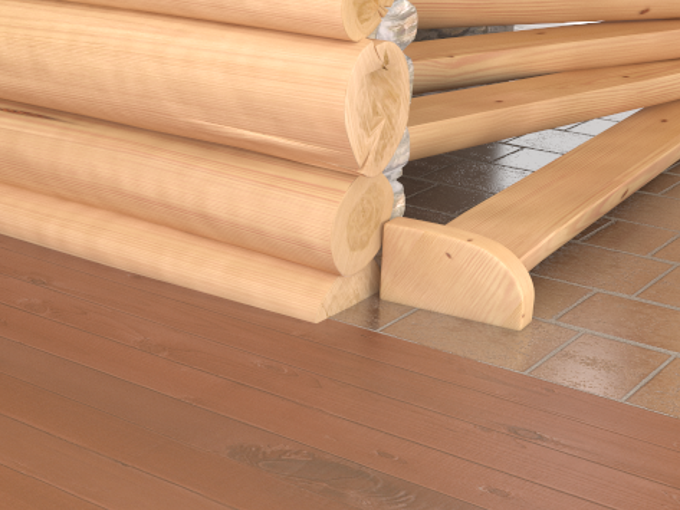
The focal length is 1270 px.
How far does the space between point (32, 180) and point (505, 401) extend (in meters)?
2.13

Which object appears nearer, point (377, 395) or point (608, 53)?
point (377, 395)

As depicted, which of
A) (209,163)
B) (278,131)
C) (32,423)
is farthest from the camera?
(209,163)

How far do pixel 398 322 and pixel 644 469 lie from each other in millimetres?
1103

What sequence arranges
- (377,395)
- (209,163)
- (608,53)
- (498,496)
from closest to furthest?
1. (498,496)
2. (377,395)
3. (209,163)
4. (608,53)

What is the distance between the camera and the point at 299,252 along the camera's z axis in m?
4.12

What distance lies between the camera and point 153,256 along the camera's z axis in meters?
4.44

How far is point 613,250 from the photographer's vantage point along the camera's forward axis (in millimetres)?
4905

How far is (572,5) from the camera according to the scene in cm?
614

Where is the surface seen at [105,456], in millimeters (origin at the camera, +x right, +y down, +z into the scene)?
(-599, 514, 3207)

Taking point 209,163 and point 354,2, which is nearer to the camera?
point 354,2

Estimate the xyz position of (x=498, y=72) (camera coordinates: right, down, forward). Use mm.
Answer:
(686, -791, 5702)

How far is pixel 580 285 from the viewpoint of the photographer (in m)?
4.53

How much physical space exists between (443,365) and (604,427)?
553 millimetres

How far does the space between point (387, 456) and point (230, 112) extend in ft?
4.46

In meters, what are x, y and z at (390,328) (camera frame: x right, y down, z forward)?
(0.16, 0.24, 4.10)

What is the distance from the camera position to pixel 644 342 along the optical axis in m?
4.06

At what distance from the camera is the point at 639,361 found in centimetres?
392

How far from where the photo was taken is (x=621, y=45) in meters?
6.08

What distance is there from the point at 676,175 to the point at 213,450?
3369 mm

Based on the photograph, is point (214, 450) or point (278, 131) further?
point (278, 131)

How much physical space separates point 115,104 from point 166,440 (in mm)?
1520

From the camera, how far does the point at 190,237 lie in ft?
14.6
